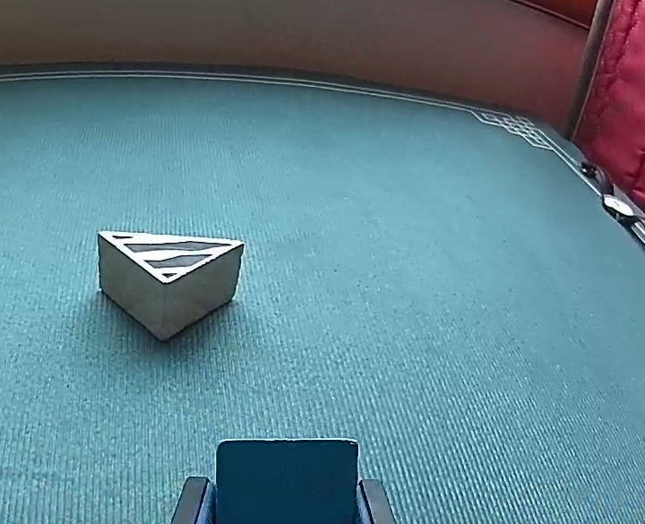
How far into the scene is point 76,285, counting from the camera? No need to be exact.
22 cm
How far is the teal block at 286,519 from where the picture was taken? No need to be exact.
10 cm
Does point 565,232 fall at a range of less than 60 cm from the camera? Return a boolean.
True
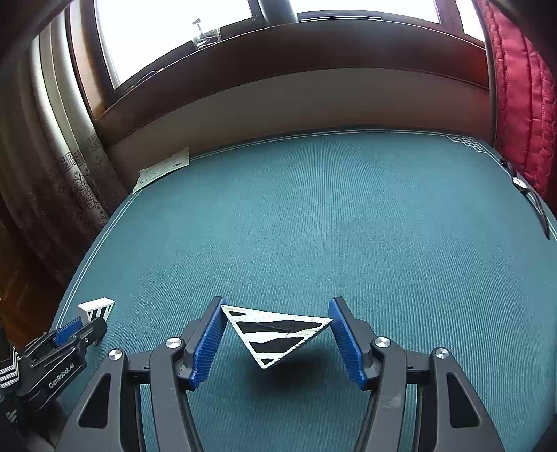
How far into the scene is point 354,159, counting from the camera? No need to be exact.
26 cm
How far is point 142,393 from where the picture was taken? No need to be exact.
11 cm
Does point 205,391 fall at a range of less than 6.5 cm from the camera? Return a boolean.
False
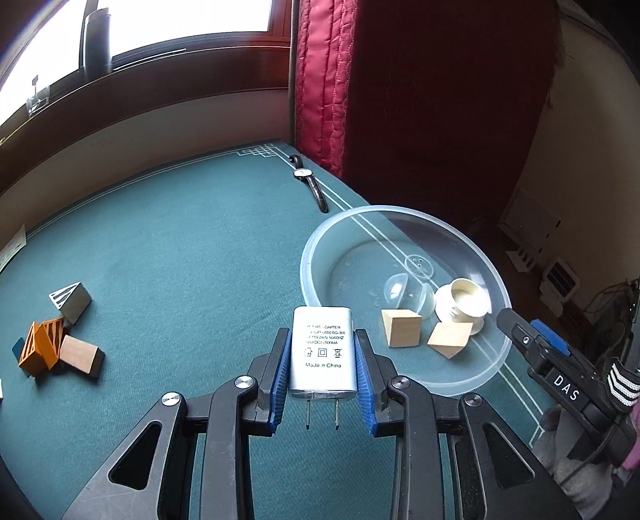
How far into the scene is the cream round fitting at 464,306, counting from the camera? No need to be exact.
23 cm
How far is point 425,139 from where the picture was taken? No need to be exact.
42 cm
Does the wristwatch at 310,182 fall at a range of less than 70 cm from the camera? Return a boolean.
True
